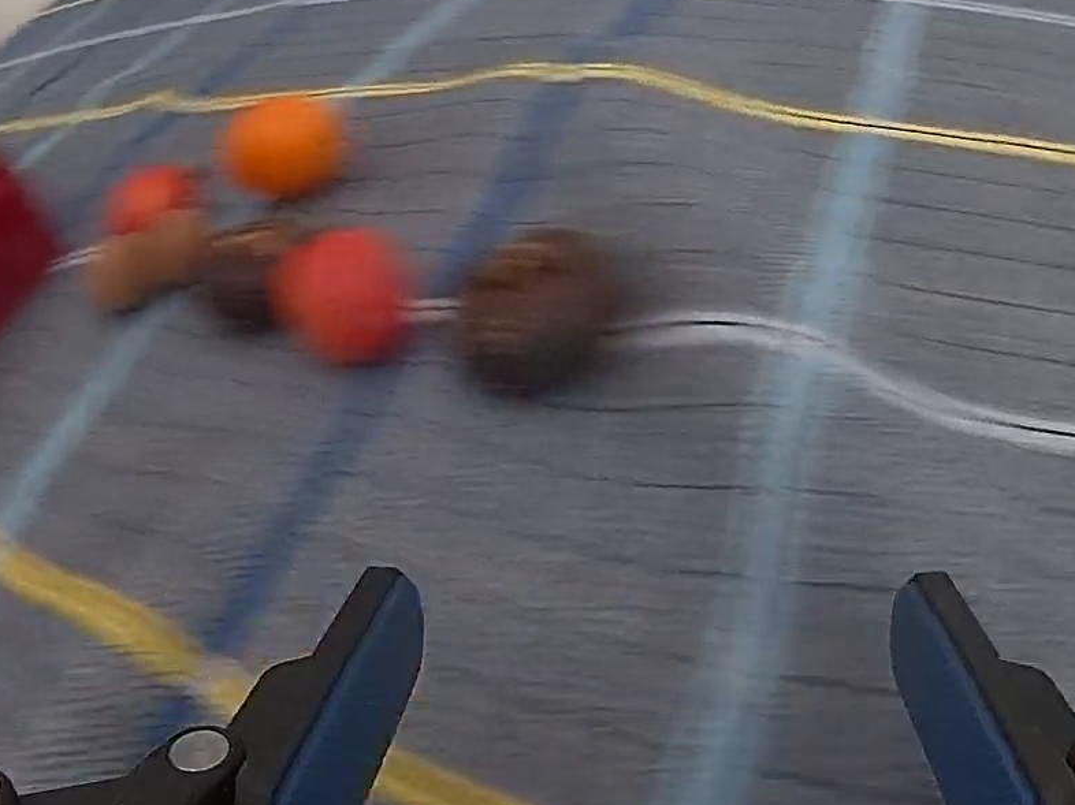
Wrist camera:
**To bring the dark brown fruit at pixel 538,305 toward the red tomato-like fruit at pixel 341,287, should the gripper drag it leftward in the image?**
yes

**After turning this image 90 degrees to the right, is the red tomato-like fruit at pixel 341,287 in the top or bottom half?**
top

